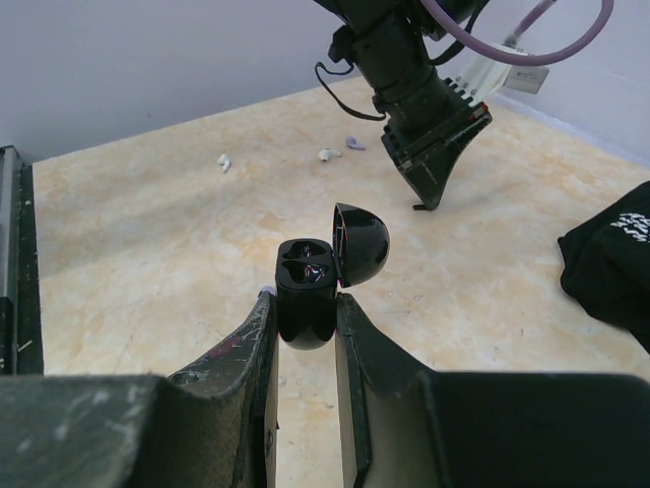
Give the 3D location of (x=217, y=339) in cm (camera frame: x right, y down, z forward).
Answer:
(-9.2, 7.9, 34.2)

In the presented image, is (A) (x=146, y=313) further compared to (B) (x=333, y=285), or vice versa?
(A) (x=146, y=313)

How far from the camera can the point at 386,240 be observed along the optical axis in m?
0.136

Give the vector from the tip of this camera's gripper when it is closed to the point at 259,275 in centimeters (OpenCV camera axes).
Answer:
(-6.1, 0.7, 24.7)

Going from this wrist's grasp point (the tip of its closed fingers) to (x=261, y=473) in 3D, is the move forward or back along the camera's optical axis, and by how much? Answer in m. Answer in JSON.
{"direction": "back", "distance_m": 0.061}

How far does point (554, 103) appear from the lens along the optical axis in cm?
60.7

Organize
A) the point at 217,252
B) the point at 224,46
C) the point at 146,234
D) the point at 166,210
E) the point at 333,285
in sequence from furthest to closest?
the point at 224,46, the point at 166,210, the point at 146,234, the point at 217,252, the point at 333,285

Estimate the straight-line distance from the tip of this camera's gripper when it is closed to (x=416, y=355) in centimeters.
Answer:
20.2

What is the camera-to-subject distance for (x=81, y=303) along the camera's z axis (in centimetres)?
37.7

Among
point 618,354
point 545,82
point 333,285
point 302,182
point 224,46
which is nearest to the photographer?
point 333,285

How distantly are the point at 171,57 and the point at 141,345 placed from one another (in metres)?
0.521

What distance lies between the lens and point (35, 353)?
0.342m

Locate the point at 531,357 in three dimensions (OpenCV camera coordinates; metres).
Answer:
(0.166, 0.088, 0.317)

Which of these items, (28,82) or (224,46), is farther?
(224,46)

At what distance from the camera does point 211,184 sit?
0.520m

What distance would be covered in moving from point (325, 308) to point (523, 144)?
0.547 meters

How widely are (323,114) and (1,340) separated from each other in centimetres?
52.2

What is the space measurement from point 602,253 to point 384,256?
283 mm

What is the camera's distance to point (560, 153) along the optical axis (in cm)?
54.6

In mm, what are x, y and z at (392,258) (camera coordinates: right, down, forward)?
(69, 12, 406)

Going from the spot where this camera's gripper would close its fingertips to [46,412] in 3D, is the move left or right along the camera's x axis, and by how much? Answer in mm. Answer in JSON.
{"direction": "left", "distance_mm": 19}

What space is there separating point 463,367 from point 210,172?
40.1 centimetres

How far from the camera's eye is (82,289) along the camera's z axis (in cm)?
39.1

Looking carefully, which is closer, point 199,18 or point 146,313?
point 146,313

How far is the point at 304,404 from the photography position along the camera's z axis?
0.972 ft

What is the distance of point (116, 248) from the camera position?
0.434 m

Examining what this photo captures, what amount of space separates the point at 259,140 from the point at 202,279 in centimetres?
28.4
